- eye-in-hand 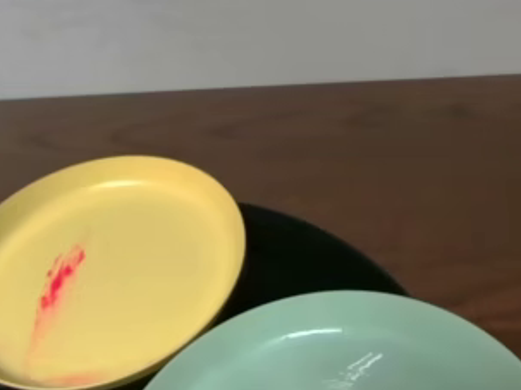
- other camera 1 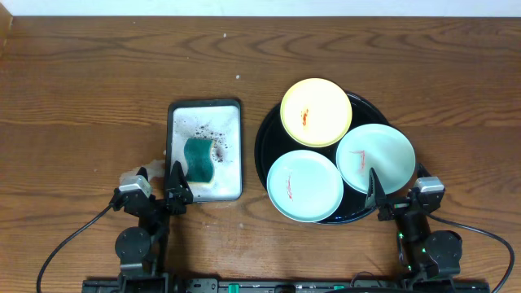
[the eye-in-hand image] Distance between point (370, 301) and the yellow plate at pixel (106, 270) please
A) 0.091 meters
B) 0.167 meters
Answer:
B
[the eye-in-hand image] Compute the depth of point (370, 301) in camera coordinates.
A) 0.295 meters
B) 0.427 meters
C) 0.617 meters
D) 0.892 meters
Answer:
A
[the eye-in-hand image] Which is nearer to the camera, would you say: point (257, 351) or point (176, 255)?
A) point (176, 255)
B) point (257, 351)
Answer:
B
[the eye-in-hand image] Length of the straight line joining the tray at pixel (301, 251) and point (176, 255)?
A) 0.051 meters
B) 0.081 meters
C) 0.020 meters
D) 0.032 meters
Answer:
B
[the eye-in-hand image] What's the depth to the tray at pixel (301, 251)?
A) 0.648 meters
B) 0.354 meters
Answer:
B
